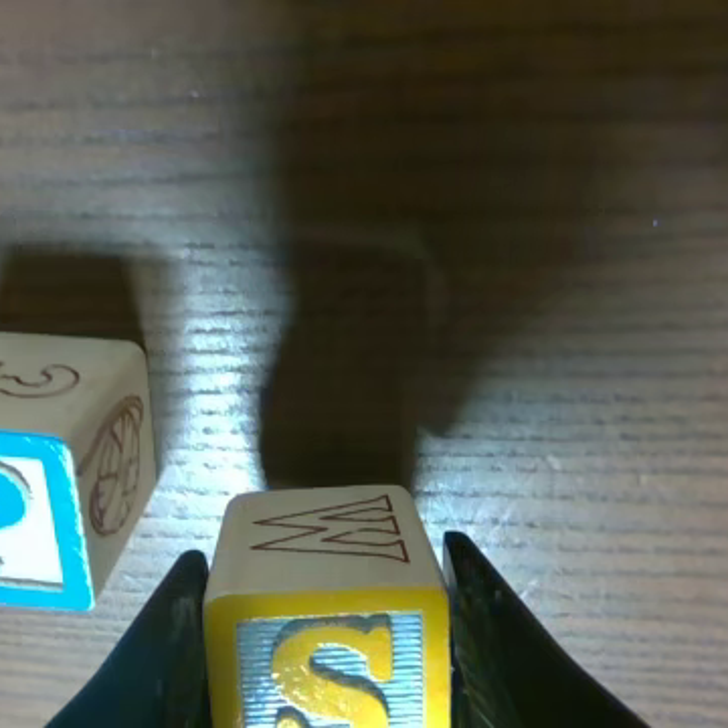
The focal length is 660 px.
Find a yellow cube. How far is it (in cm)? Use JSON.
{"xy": [324, 593], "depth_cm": 7.6}
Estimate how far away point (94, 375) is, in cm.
9.8
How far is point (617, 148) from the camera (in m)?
0.089
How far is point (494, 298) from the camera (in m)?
0.100
